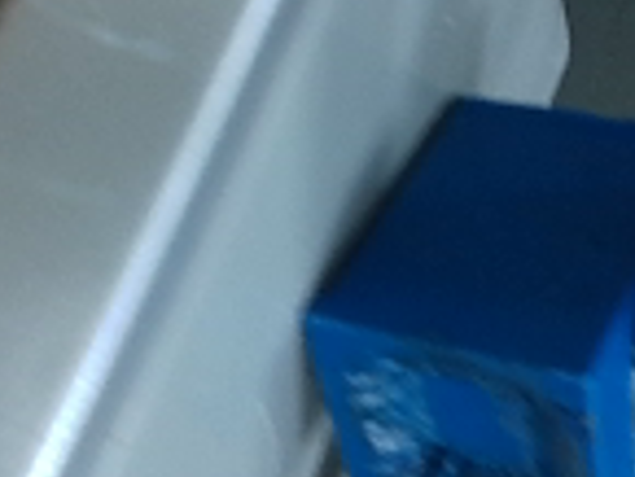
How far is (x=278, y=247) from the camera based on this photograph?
6.19 inches

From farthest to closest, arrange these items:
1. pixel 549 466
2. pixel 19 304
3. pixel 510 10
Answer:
pixel 510 10 > pixel 549 466 > pixel 19 304

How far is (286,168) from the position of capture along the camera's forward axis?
0.489 ft

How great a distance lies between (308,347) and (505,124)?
0.045 m

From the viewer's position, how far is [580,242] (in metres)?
0.174

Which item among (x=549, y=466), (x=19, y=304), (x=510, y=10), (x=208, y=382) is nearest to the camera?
(x=19, y=304)

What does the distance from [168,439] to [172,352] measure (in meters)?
0.013

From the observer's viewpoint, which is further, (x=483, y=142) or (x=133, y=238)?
(x=483, y=142)

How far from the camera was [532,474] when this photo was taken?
17.9cm

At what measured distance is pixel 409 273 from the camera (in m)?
0.177

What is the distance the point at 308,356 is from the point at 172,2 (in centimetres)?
7.2

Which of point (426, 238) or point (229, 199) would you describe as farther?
point (426, 238)

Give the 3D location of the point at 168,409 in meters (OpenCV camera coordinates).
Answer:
(-0.016, 0.018, 0.145)

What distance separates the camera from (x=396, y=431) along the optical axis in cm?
18.6

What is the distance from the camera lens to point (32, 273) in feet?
0.418

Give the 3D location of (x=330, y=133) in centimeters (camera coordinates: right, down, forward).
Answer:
(0.2, -1.2, 15.8)

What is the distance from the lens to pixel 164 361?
0.454 feet

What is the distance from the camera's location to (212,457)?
165 millimetres

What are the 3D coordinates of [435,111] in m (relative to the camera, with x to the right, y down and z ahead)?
(0.018, -0.019, 0.201)

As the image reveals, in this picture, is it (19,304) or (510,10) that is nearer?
(19,304)

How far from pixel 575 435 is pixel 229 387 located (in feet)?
0.140
